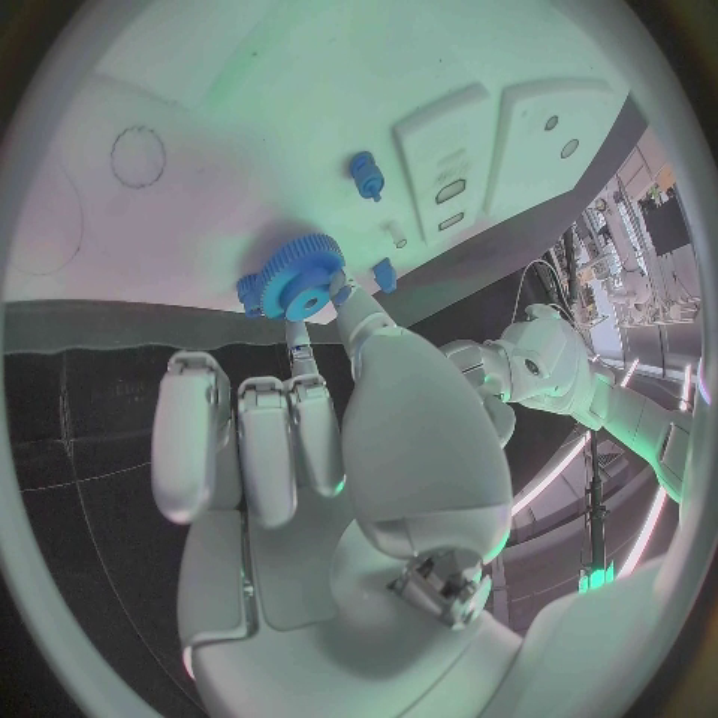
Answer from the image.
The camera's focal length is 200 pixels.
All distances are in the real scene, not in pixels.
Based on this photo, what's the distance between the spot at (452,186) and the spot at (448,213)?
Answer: Close to 2.8 centimeters.
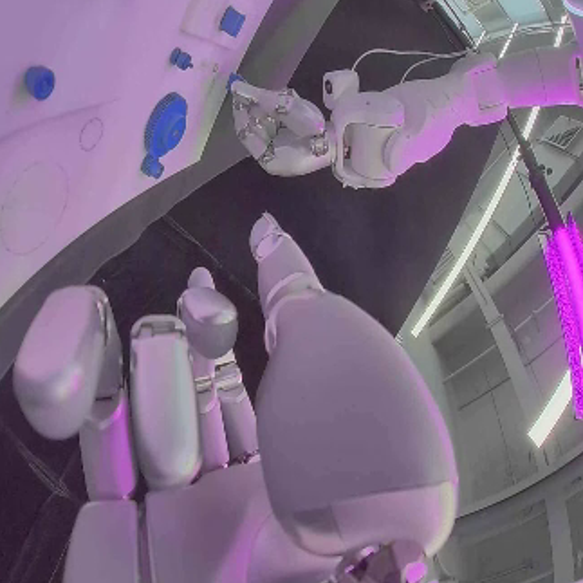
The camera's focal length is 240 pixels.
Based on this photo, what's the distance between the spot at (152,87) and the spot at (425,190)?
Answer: Close to 128.0 centimeters.
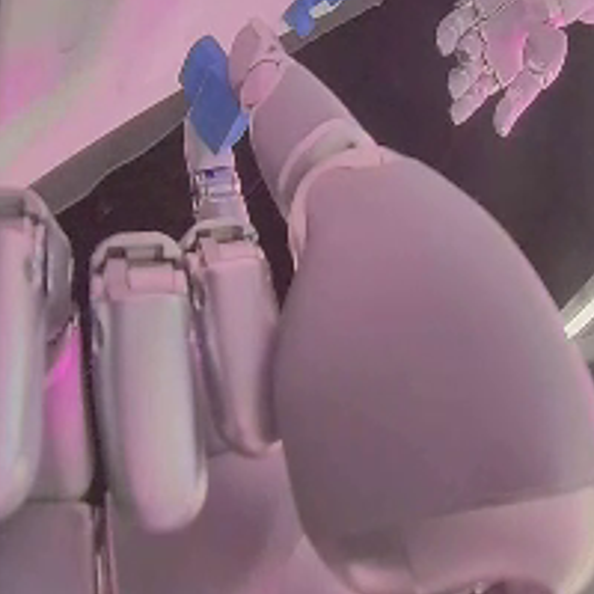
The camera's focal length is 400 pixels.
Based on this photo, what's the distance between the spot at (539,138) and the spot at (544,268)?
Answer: Close to 35.4 centimeters.
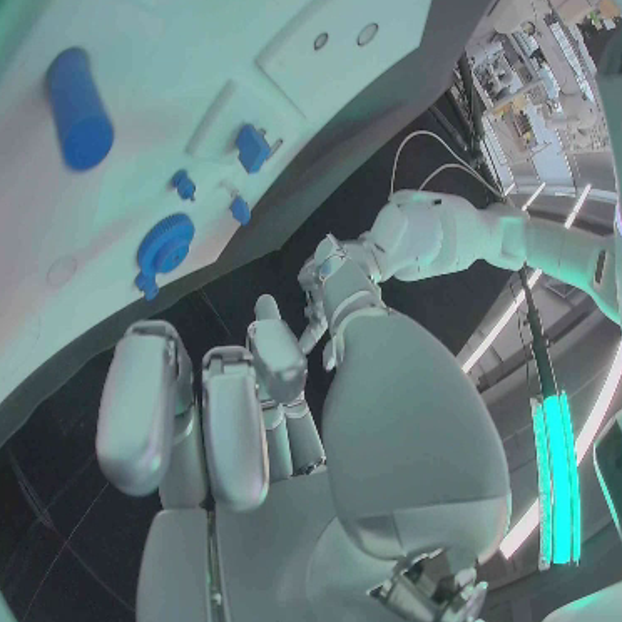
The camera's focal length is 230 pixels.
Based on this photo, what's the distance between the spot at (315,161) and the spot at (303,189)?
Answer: Close to 9.5 centimeters.
